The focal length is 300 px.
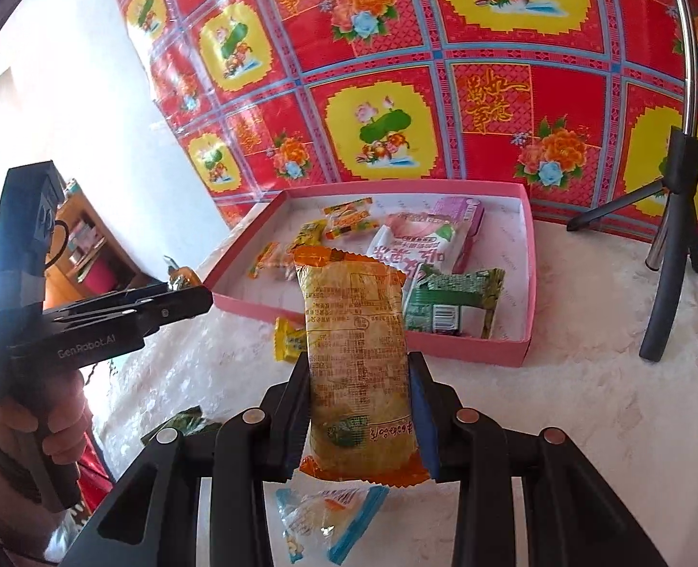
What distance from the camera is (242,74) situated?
0.865 ft

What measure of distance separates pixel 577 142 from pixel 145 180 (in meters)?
0.834

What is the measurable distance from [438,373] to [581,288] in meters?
0.132

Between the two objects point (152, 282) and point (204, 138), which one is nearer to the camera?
point (204, 138)

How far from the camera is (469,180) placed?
9.84 inches

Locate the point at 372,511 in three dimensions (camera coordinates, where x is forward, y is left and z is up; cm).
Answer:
(11.4, -1.0, -11.3)

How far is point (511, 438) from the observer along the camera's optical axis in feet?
0.212

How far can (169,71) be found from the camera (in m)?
0.289

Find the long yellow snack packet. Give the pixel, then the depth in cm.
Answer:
(355, 370), 10.2 cm

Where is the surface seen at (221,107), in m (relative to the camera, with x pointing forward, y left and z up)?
(0.316, 0.173, 0.232)

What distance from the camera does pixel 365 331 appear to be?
0.109 meters

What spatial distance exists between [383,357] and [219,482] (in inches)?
2.79

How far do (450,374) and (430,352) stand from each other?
0.019 meters

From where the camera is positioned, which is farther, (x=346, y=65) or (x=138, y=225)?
(x=138, y=225)

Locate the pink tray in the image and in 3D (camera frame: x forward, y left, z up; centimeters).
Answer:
(468, 343), at (15.3, -6.6, -3.4)

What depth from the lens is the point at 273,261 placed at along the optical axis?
0.265 metres

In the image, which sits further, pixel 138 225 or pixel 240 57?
pixel 138 225

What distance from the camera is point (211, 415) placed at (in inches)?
7.75

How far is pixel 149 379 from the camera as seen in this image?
0.786 feet
